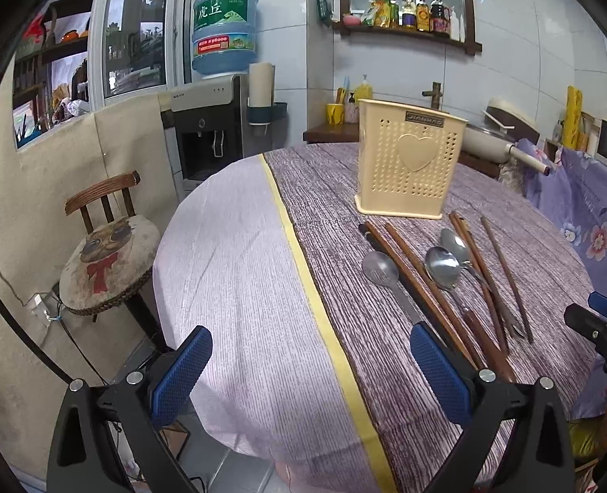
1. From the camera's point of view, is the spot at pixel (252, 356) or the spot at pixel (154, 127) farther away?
The spot at pixel (154, 127)
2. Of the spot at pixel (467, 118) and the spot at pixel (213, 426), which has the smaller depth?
The spot at pixel (213, 426)
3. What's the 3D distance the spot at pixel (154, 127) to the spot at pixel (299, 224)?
~85.8 centimeters
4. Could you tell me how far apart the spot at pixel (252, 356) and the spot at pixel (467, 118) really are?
~141.5 centimeters
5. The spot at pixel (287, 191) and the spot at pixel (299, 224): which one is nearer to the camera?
The spot at pixel (299, 224)
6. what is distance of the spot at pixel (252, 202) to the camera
~36.2 centimeters
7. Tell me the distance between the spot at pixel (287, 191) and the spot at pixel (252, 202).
~6.5 centimeters
